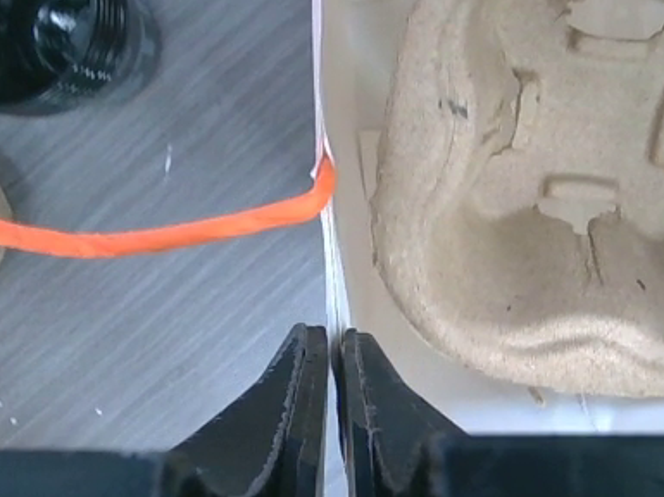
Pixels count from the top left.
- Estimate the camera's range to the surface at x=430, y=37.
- about 13.0 centimetres
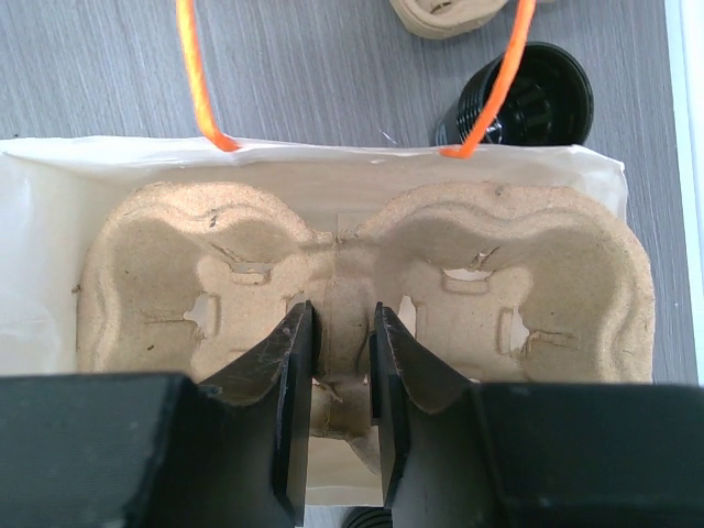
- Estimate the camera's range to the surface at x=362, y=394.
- about 13.6 centimetres
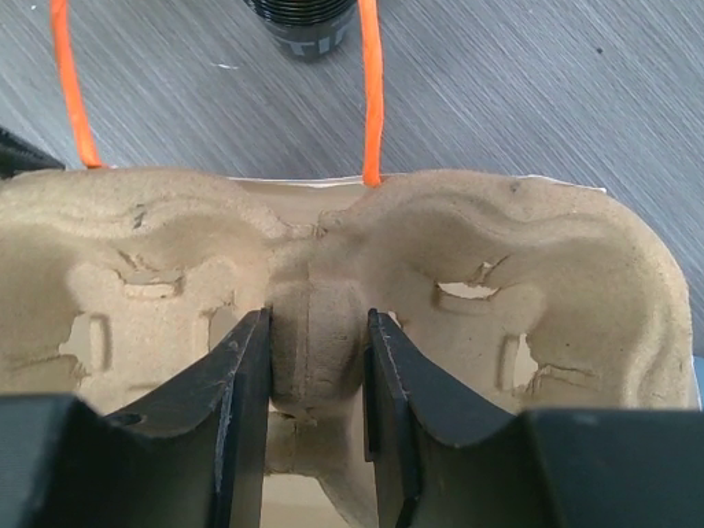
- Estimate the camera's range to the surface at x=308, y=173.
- about 42.2 centimetres
